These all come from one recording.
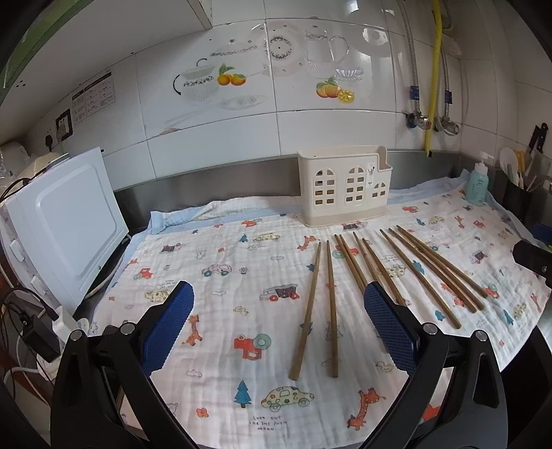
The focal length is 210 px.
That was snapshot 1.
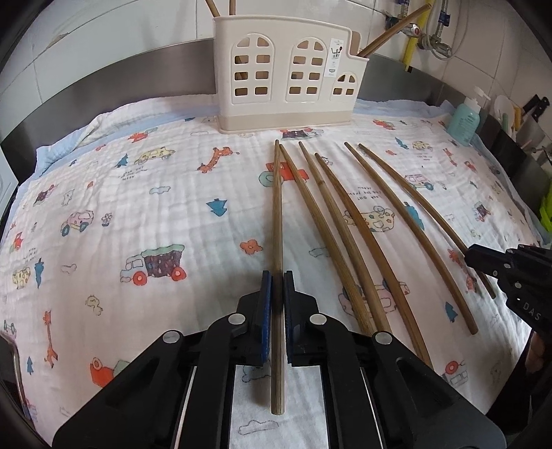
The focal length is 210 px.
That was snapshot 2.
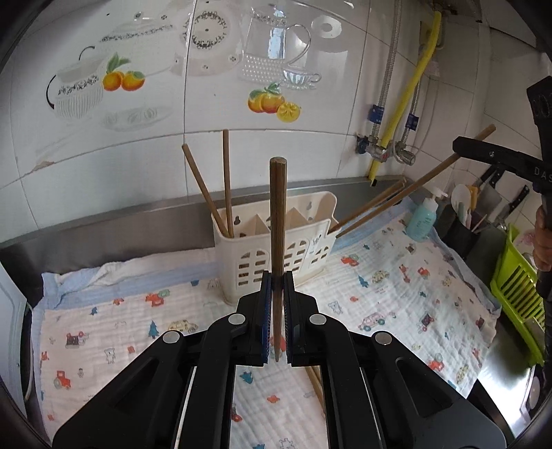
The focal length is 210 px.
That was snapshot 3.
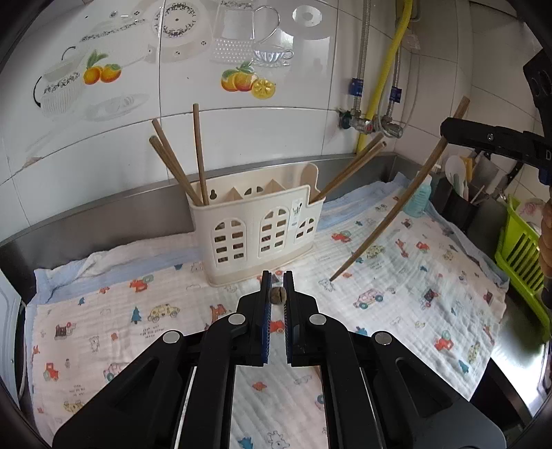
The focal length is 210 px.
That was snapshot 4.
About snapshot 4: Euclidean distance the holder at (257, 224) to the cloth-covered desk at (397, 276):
26.6 cm.
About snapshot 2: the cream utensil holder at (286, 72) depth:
18.8 cm.
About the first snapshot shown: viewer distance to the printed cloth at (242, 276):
32.0 cm.
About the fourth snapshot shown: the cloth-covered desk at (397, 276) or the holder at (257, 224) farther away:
The cloth-covered desk.
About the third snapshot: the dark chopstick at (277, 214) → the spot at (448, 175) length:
65.3 cm.
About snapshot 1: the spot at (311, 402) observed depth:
15.1 cm.
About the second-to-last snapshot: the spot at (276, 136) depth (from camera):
35.3 cm.
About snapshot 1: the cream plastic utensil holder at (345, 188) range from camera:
38.3 cm.
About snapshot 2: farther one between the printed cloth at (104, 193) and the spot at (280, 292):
The printed cloth at (104, 193).
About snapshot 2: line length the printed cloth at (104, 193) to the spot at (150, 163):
6.2 cm.
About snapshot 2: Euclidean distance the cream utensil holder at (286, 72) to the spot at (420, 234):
20.9 cm.
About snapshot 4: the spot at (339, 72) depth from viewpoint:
35.8 cm.
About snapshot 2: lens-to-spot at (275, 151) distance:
21.1 cm.
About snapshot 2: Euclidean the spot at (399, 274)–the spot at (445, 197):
15.0 cm.
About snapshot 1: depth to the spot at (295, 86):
41.8 cm.
